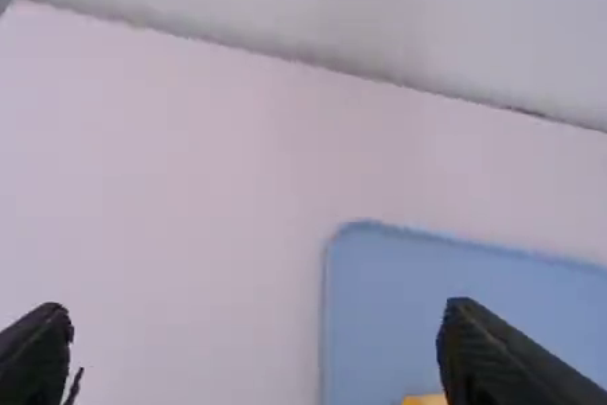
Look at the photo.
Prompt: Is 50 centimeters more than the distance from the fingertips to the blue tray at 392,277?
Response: Yes.

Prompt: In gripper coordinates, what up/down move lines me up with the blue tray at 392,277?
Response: Down by 20.2 centimeters.

